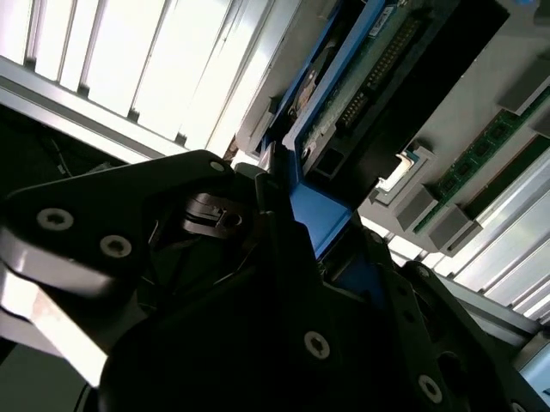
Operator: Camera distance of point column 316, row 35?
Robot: 0.227 m
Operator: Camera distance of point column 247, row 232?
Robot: 0.114 m
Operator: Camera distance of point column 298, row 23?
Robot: 0.226 m
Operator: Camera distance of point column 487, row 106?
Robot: 0.240 m
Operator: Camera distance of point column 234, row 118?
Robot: 0.262 m
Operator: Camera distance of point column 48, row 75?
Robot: 0.251 m
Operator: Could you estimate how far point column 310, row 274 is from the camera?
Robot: 0.083 m
